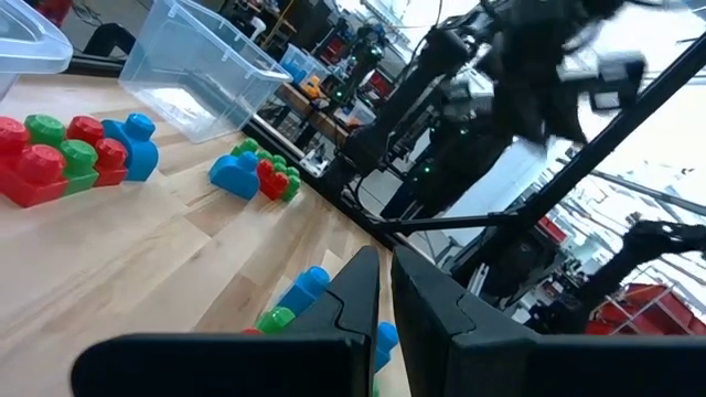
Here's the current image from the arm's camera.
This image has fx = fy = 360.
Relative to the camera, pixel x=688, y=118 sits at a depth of 325.7 cm.
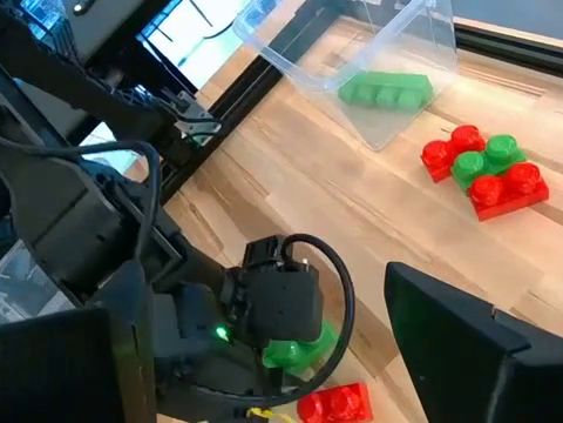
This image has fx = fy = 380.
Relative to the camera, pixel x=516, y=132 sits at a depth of 40.3 cm.
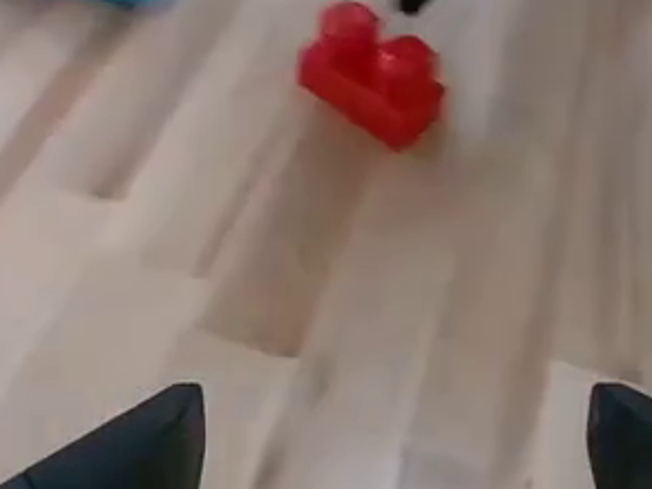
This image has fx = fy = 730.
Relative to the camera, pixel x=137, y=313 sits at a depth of 26.3 cm.
